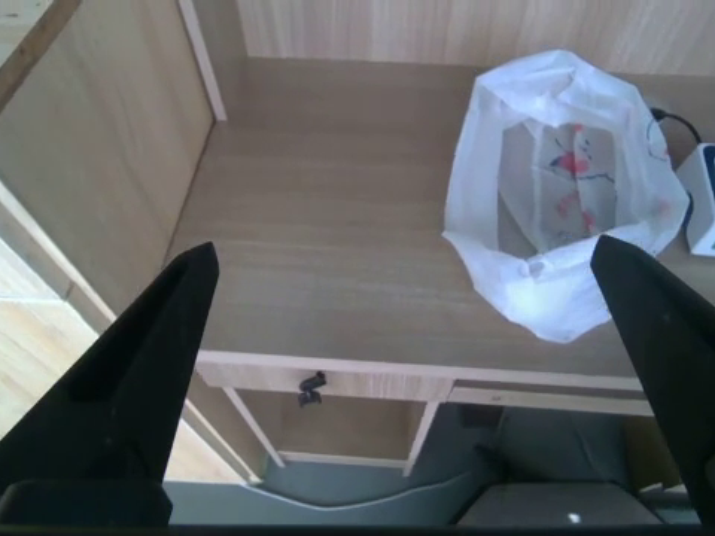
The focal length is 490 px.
Tell me the distance from the camera to the spot at (276, 380). I need it in centimeters. Roughly is fine. Just the number.
=> 54
From where this photo was taken, how far away is the spot at (669, 188)? I need it in centimeters. Roughly is fine. Just the number.
=> 47
Could you estimate how far the spot at (411, 295) is from the camera? I need it in centimeters. Roughly is fine. Just the number.
=> 50
Distance from camera to the spot at (386, 218): does it exceed 100 centimeters? Return a boolean.
=> False
